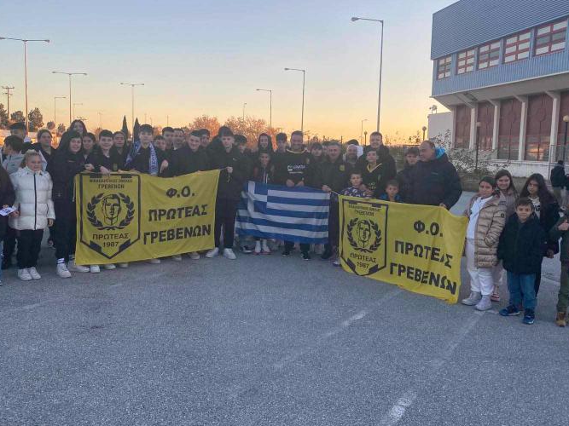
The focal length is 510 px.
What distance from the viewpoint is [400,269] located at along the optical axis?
744 cm

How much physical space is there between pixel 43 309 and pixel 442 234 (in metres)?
5.06

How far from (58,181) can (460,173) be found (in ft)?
90.7

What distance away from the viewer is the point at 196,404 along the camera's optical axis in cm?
377

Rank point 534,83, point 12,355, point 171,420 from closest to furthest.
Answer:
point 171,420
point 12,355
point 534,83

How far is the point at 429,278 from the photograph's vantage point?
7020 mm

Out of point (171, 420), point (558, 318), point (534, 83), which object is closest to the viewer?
point (171, 420)

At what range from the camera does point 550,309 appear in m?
6.47

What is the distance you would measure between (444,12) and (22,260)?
1852 inches

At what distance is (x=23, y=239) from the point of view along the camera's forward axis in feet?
23.1

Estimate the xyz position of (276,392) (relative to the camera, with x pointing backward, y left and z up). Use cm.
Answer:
(-399, 6, -139)

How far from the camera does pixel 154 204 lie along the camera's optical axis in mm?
8428

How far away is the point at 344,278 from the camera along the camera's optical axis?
25.7 feet

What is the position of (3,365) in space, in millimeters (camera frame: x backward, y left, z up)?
(-4325, 2363, -1288)

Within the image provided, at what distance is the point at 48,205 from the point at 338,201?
4.60 m

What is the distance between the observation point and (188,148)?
9.19m

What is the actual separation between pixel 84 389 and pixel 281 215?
5913 mm

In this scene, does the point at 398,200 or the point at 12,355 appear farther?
the point at 398,200

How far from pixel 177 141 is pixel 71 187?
3.23m

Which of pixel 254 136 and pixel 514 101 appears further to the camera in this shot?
pixel 254 136

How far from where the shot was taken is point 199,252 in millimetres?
9197

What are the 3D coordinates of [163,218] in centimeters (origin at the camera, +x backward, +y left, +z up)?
(-854, 202, -9)

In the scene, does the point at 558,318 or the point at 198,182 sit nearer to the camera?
the point at 558,318
